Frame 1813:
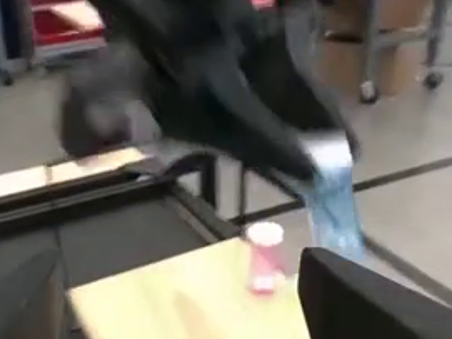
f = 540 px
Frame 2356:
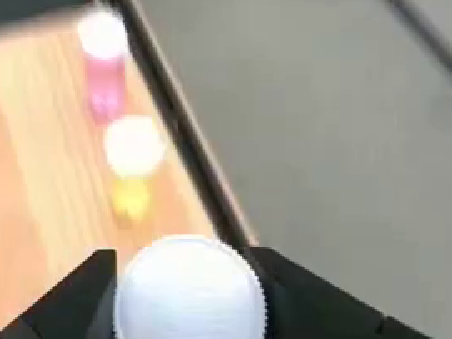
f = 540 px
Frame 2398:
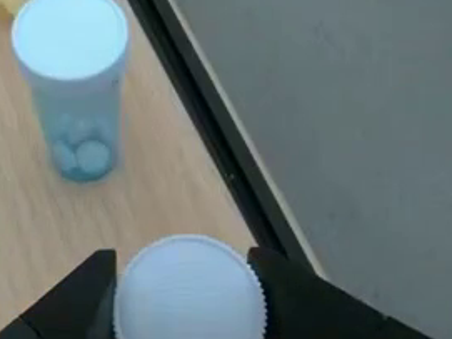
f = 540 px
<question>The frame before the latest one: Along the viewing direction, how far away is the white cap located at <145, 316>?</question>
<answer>0.3 ft</answer>
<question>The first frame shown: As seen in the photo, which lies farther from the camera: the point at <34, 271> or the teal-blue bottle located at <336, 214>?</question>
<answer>The teal-blue bottle located at <336, 214></answer>
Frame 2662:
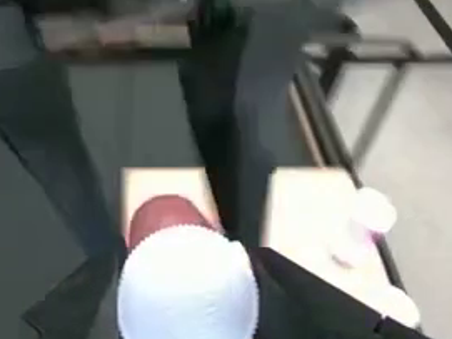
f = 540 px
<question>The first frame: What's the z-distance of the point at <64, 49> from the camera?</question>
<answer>14.6 ft</answer>
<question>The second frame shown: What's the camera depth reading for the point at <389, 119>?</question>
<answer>5.3 ft</answer>
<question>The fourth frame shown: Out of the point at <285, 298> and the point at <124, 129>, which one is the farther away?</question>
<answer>The point at <124, 129></answer>
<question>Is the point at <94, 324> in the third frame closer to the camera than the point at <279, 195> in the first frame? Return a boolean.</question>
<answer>True</answer>
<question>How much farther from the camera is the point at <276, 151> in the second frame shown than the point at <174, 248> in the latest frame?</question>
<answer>4.6 ft</answer>
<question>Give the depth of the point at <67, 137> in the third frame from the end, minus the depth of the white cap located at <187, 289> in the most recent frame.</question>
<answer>0.7 ft</answer>
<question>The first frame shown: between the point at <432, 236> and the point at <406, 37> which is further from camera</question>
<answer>The point at <406, 37></answer>
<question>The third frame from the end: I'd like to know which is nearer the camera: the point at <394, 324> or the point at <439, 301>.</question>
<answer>The point at <394, 324></answer>
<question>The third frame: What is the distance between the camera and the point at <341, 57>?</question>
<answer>4.5 ft</answer>
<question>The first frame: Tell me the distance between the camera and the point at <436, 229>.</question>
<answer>7.8 ft</answer>
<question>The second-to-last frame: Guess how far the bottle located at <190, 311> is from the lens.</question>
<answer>0.3 ft</answer>
